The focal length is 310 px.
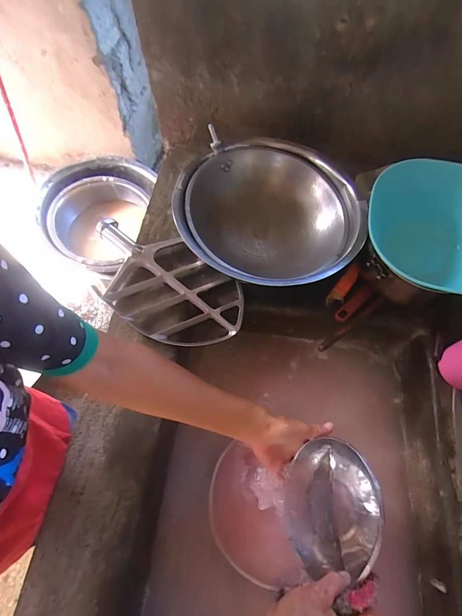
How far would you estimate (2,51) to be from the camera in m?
1.371

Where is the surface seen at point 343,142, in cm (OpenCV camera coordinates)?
(25.3, -36.4, 70.5)

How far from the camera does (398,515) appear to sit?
49.4 centimetres

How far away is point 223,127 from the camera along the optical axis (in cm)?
69.2

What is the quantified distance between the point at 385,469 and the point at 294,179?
0.564 m

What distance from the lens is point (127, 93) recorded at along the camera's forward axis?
1520 millimetres

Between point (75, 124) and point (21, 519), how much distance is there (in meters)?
1.737

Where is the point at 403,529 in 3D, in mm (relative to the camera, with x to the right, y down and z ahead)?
(286, 366, 483)

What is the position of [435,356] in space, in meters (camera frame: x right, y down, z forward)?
(0.339, 0.083, 0.500)

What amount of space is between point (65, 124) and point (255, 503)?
189.5cm

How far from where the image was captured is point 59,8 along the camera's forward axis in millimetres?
1212

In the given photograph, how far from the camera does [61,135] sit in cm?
170.9

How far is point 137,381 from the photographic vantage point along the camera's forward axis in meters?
0.355

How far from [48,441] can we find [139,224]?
3.102 feet

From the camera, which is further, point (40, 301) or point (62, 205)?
point (62, 205)

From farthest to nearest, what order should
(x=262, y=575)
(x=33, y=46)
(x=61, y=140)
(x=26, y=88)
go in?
(x=61, y=140) → (x=26, y=88) → (x=33, y=46) → (x=262, y=575)

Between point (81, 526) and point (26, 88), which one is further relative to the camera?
point (26, 88)

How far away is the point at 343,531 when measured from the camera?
356 millimetres

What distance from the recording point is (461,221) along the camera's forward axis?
49.5 cm

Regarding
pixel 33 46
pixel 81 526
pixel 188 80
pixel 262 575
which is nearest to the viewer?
pixel 81 526

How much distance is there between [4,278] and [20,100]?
1829mm

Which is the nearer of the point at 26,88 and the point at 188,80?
the point at 188,80

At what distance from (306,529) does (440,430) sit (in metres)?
0.256
